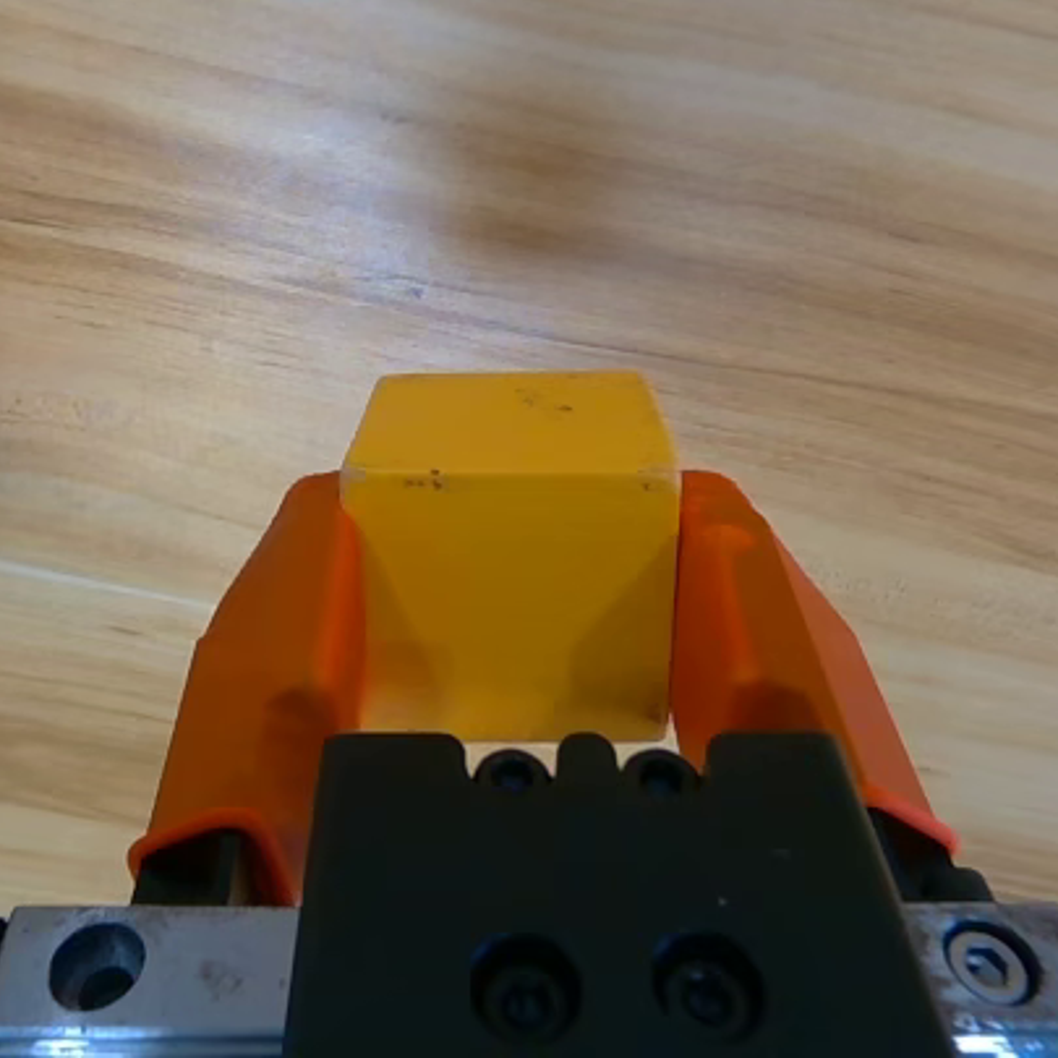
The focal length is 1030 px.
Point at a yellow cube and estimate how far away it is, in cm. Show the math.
Pixel: (508, 497)
Opposite edges: (364, 555), (675, 555)
Apparent size = 675 − 364 = 311 px
Real size ≈ 3.9 cm
Depth = focal length × real size ÷ apparent size = 1030 × 3.9 ÷ 311 = 12.9 cm
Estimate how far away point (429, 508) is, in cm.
12.5
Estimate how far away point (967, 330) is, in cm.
23.9
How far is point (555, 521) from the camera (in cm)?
12.5
